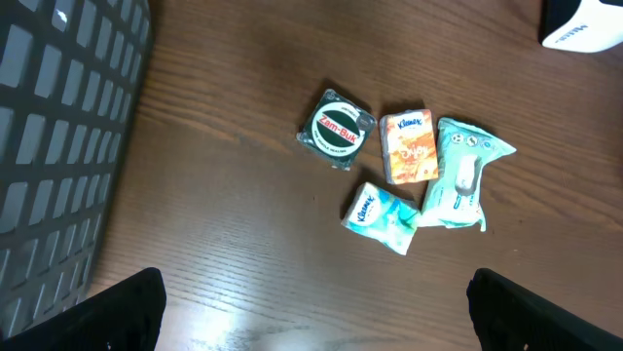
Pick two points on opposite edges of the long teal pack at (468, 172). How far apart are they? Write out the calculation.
Physical size ≈ 10.9 cm
Edge pixels: (457, 226), (478, 128)
Apparent size = √((478 − 457)² + (226 − 128)²) = 100 px
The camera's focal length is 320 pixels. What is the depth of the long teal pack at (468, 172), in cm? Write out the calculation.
Distance from the camera = focal length × physical size ÷ apparent size = 320 × 10.9 ÷ 100 = 34.9 cm
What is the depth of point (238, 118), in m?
0.337
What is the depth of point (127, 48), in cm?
24.5
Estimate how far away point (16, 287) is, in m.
0.183
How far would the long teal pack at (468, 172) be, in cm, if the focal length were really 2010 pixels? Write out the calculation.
Distance from the camera = focal length × physical size ÷ apparent size = 2010 × 10.9 ÷ 100 = 219.1 cm
